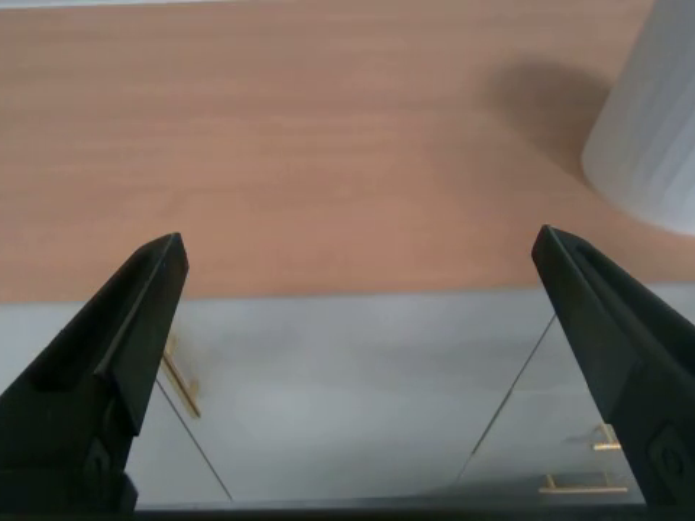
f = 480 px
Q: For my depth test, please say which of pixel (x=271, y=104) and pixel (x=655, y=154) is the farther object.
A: Looks like pixel (x=271, y=104).
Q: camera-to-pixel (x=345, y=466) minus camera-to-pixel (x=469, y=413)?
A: Estimated 0.194 metres.
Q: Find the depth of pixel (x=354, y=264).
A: 0.377 metres.
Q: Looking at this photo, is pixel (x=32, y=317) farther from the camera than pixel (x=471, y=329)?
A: no
